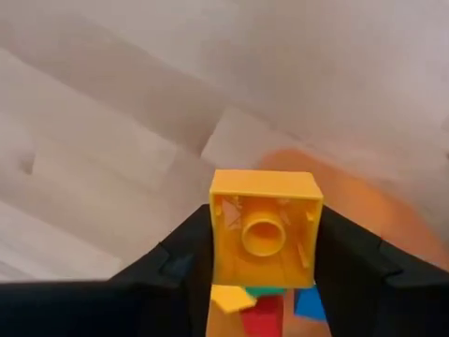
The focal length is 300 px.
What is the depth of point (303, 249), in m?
0.091
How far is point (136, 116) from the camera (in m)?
0.202
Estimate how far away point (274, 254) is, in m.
0.093
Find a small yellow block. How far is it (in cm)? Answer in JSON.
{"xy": [265, 201], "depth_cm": 8.8}
